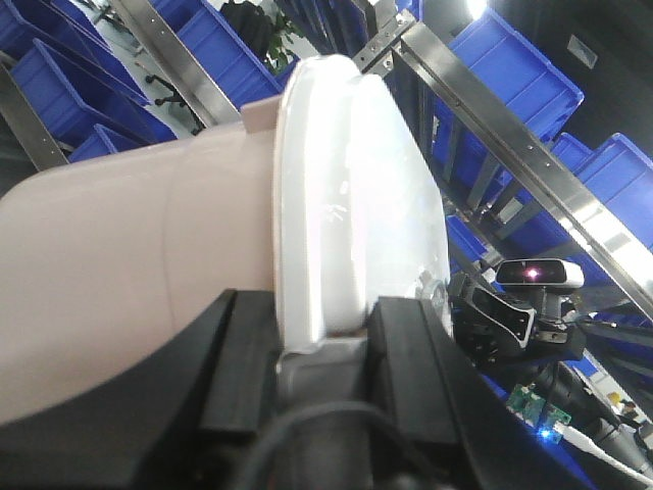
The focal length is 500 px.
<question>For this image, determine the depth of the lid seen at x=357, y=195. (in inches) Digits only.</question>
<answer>4.4</answer>
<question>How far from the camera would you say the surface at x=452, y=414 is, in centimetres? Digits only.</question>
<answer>7.7</answer>
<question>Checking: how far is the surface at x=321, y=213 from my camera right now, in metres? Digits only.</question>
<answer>0.107</answer>
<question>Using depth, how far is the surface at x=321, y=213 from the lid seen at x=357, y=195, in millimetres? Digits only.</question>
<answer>10</answer>
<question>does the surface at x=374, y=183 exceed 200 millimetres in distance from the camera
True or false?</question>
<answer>False.</answer>
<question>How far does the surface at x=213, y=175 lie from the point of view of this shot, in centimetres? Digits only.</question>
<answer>14.7</answer>
